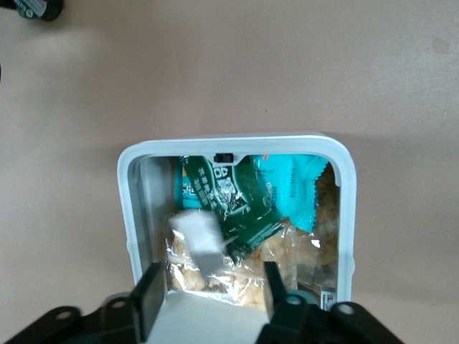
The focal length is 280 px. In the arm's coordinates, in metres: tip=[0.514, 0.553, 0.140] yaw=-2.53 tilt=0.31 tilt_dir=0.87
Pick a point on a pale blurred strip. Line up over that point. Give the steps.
Pale blurred strip: at (197, 240)
Going straight down, the gripper lands at: (229, 248)
Gap right in the image ≈ -0.022 m
Gap up in the image ≈ 0.005 m
Image right, in the arm's axes = (cos(yaw), sin(yaw)) = (cos(-2.53), sin(-2.53)) = (-0.819, -0.574)
Image up, in the arm's axes = (-sin(yaw), cos(yaw)) = (0.574, -0.819)
Move = gap right × image right + gap up × image up = -0.022 × (-0.819, -0.574) + 0.005 × (0.574, -0.819) = (0.021, 0.009) m
Goal = tip + move = (0.514, 0.553) + (0.021, 0.009) = (0.535, 0.562) m
Length of the move = √(0.021² + 0.009²) = 0.023 m
Lined up to begin with (within 0.02 m)? 0.023 ≥ 0.02, so no
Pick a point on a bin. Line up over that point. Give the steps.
Bin: at (343, 215)
Going straight down, the gripper lands at: (229, 248)
Gap right in the image ≈ 0.071 m
Gap up in the image ≈ 0.037 m
Image right, in the arm's axes = (cos(yaw), sin(yaw)) = (cos(-2.53), sin(-2.53)) = (-0.819, -0.574)
Image up, in the arm's axes = (-sin(yaw), cos(yaw)) = (0.574, -0.819)
Move = gap right × image right + gap up × image up = 0.071 × (-0.819, -0.574) + 0.037 × (0.574, -0.819) = (-0.037, -0.071) m
Goal = tip + move = (0.514, 0.553) + (-0.037, -0.071) = (0.477, 0.482) m
Length of the move = √((-0.037)² + (-0.071)²) = 0.080 m
Lined up to begin with (within 0.02 m)? 0.080 ≥ 0.02, so no
